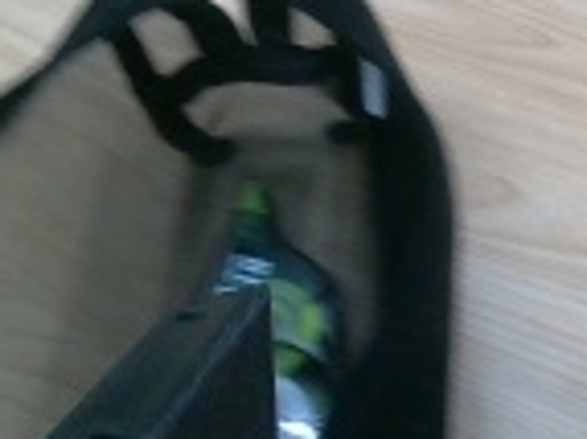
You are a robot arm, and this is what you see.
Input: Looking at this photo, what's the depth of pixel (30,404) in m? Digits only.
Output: 0.238
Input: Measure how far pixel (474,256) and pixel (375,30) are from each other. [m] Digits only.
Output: 0.063
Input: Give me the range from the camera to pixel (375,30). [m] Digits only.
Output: 0.228
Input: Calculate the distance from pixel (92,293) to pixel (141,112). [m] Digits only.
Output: 0.056
